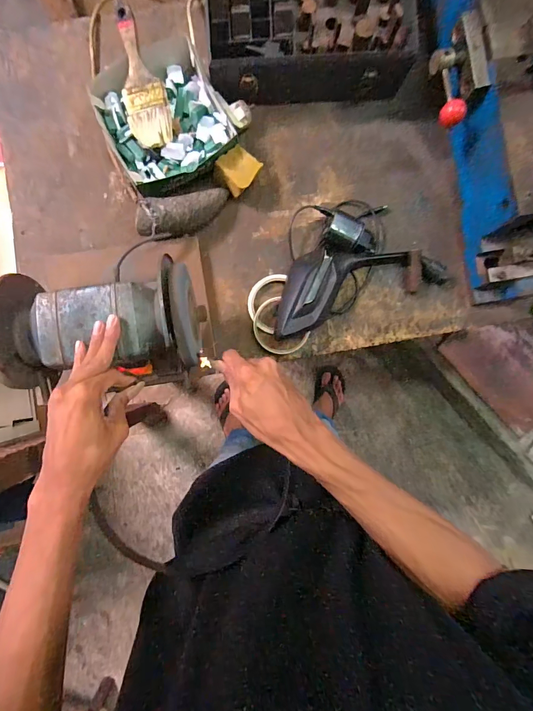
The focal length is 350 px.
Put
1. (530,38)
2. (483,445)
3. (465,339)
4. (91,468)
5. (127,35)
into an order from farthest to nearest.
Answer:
(483,445) > (465,339) > (127,35) > (530,38) > (91,468)

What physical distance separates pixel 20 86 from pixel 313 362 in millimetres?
1076

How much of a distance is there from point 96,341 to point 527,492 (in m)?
1.620

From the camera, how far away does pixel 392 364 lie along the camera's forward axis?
1342 mm

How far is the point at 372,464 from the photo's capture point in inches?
54.07

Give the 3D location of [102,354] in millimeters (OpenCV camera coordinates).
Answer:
(-171, -1, 358)

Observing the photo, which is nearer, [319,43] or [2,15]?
[319,43]

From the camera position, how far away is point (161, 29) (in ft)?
1.771

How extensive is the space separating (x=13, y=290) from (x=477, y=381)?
130.3 centimetres

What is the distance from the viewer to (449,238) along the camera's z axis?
0.548 metres

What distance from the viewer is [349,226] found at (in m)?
0.533

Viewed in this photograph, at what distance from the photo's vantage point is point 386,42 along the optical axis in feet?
1.686

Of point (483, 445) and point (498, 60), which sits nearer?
point (498, 60)

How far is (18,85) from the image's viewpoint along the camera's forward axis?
52.3 cm

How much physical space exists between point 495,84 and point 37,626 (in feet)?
2.430

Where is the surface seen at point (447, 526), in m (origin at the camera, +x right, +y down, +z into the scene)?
(0.166, 0.158, 0.345)

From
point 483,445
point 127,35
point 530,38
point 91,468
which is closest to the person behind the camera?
point 91,468

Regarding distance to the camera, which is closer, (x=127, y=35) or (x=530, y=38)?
(x=530, y=38)

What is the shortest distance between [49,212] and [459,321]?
0.660 metres

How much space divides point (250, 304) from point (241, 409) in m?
0.220

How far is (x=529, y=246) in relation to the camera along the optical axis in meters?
0.485

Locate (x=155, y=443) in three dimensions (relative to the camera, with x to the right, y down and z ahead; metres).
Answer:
(-0.424, 0.332, 1.326)

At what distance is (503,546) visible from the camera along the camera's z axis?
1.411 meters
